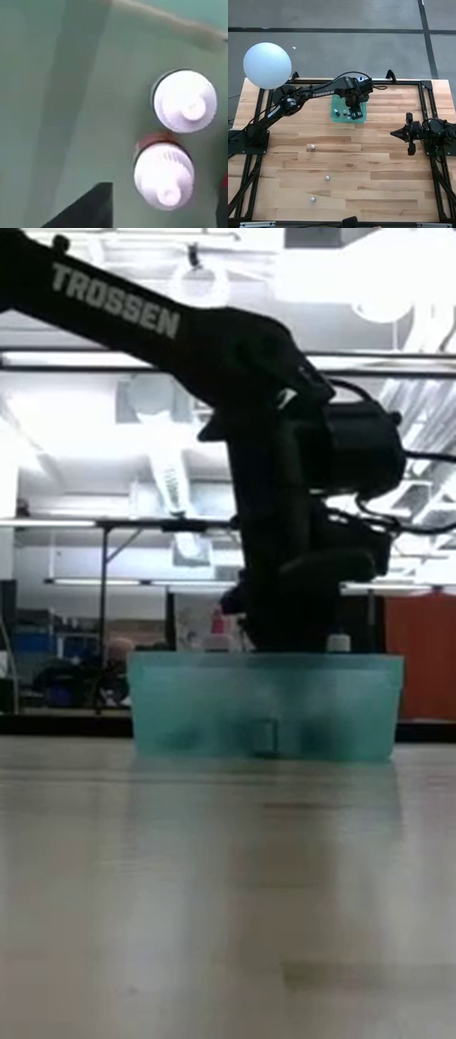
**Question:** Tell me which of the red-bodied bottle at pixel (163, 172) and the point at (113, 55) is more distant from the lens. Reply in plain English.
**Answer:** Seen from the camera, of the red-bodied bottle at pixel (163, 172) and the point at (113, 55) the further one is the point at (113, 55).

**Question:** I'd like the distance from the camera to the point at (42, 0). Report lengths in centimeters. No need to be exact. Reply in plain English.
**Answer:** Measured from the camera, the point at (42, 0) is 14 cm away.

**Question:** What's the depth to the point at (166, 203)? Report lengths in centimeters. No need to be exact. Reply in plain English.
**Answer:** Relative to the camera, the point at (166, 203) sits at a depth of 10 cm.

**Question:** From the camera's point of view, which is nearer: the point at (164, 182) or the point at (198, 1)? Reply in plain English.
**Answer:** Comparing the point at (164, 182) and the point at (198, 1), the smaller distance from the camera belongs to the point at (164, 182).

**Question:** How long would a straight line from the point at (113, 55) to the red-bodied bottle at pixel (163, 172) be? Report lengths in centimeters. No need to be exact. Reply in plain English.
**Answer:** The red-bodied bottle at pixel (163, 172) lies at a distance from the point at (113, 55) of about 6 cm.

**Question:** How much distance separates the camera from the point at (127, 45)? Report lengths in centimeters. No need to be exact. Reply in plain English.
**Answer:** The estimated depth of the point at (127, 45) from the camera is 14 cm.

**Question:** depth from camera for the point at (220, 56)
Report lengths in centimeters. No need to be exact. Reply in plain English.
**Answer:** The distance from the camera to the point at (220, 56) comes out to 14 cm.

